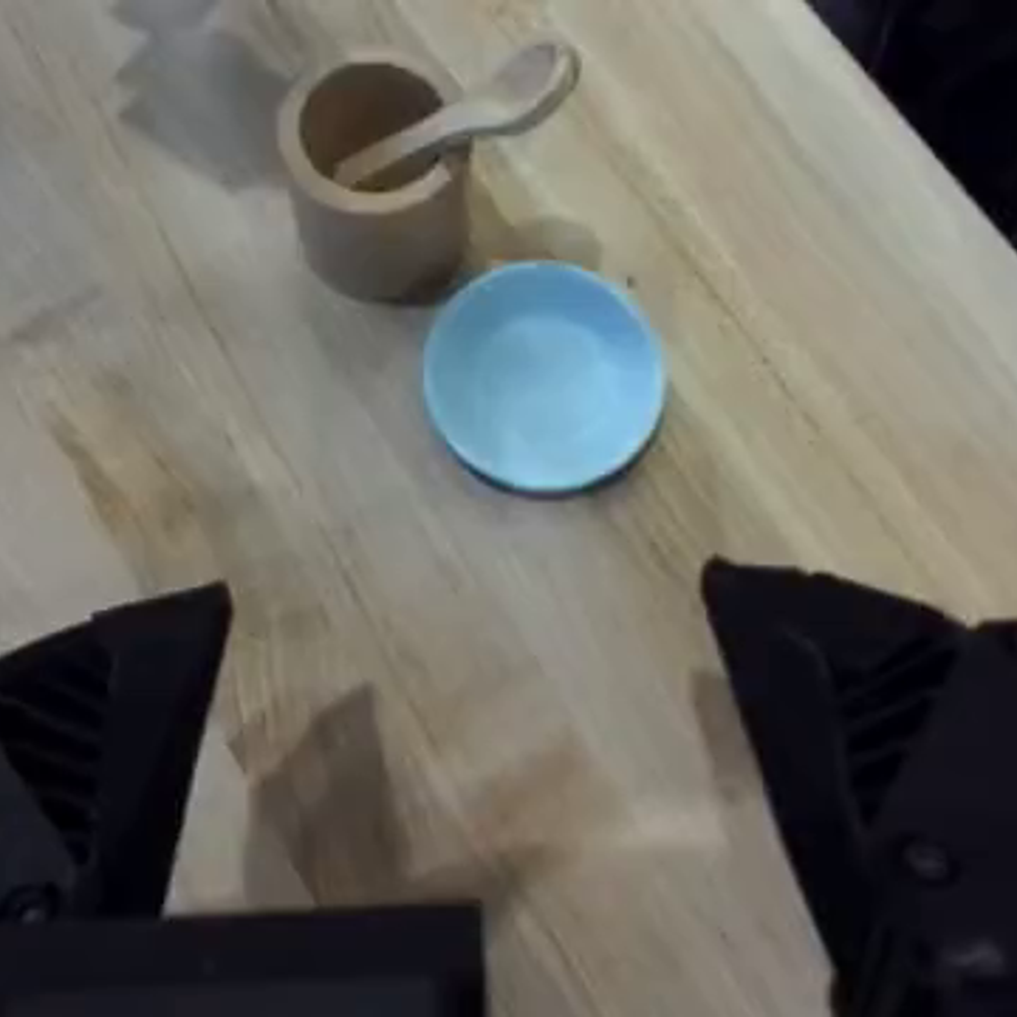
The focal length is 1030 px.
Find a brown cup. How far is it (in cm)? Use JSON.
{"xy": [385, 235], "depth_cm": 31.2}
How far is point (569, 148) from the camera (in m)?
0.369
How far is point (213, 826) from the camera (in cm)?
30.8
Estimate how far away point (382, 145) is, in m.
0.323
